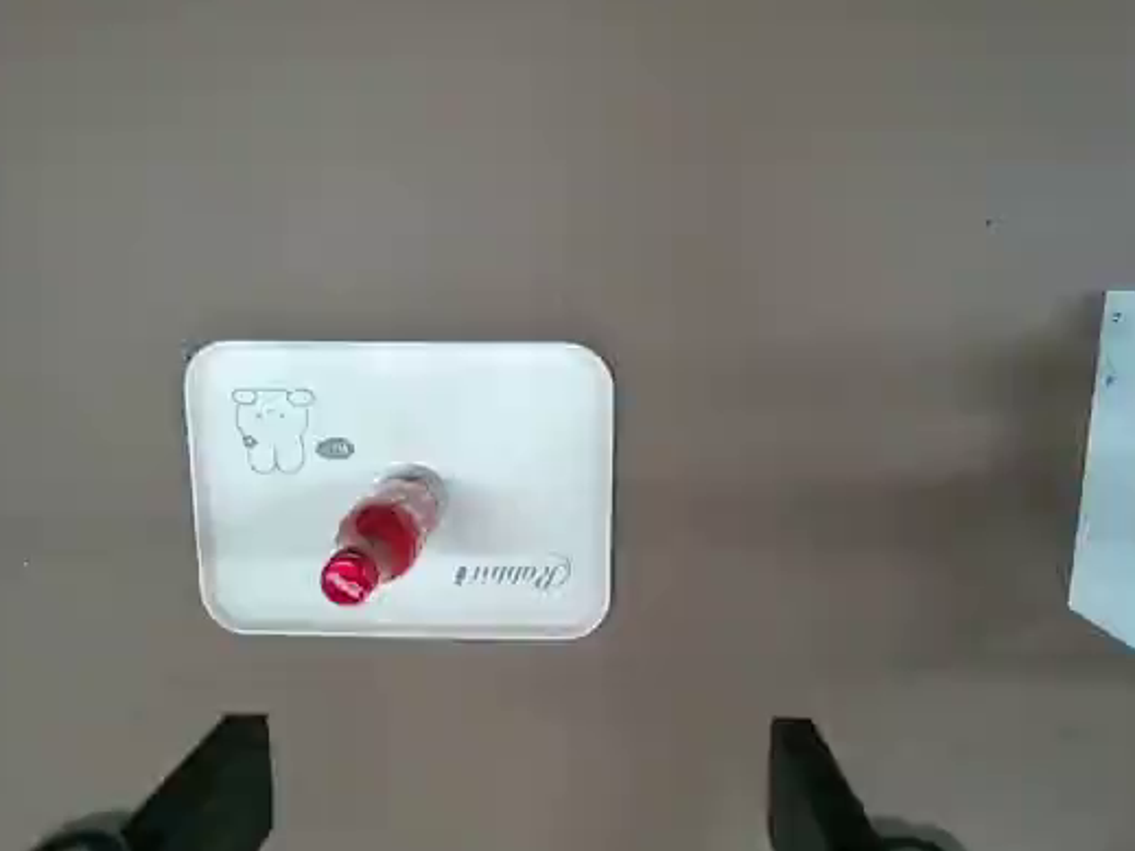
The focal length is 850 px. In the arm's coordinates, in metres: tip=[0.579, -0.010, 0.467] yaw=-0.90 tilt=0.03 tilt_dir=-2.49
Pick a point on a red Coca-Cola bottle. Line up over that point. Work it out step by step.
Red Coca-Cola bottle: at (383, 530)
Where the gripper would land: (569, 426)
Gap right in the image ≈ -0.106 m
Gap up in the image ≈ -0.045 m
Image right, in the arm's axes = (cos(yaw), sin(yaw)) = (cos(-0.90), sin(-0.90)) = (0.622, -0.783)
Image up, in the arm's axes = (-sin(yaw), cos(yaw)) = (0.783, 0.622)
Move = gap right × image right + gap up × image up = -0.106 × (0.622, -0.783) + (-0.045) × (0.783, 0.622) = (-0.101, 0.055) m
New position = tip + move = (0.579, -0.010) + (-0.101, 0.055) = (0.478, 0.045) m
Length of the move = √((-0.101)² + 0.055²) = 0.115 m
Lined up before moving (within 0.02 m)? 0.115 ≥ 0.02, so no
